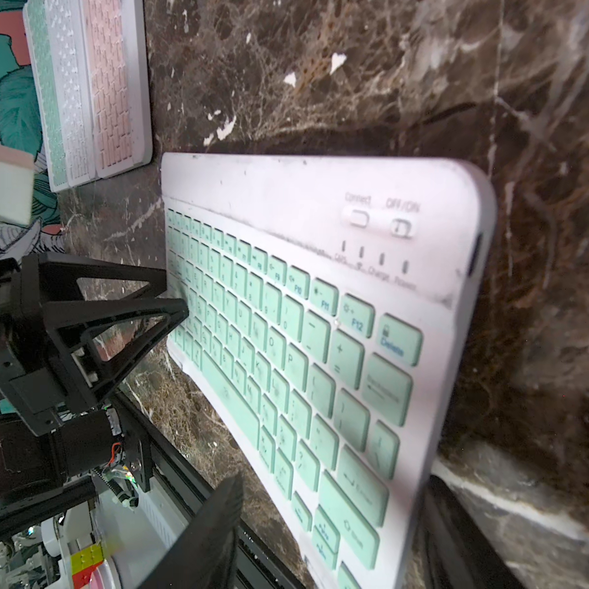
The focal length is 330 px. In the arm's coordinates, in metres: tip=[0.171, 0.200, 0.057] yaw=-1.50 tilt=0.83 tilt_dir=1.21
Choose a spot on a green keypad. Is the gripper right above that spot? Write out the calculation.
Green keypad: at (318, 357)
Where the gripper would land: (362, 466)
Gap right in the image ≈ -0.024 m
Gap up in the image ≈ 0.027 m
Image right, in the arm's axes = (cos(yaw), sin(yaw)) = (cos(-1.50), sin(-1.50)) = (0.071, -0.997)
Image up, in the arm's axes = (-sin(yaw), cos(yaw)) = (0.997, 0.071)
Move = gap right · image right + gap up · image up = -0.024 · (0.071, -0.997) + 0.027 · (0.997, 0.071) = (0.025, 0.026) m
Target = tip + move = (0.171, 0.200) + (0.025, 0.026) = (0.196, 0.226) m
Distance to move = √(0.025² + 0.026²) = 0.036 m
Lined up (within 0.02 m)? 0.036 ≥ 0.02, so no
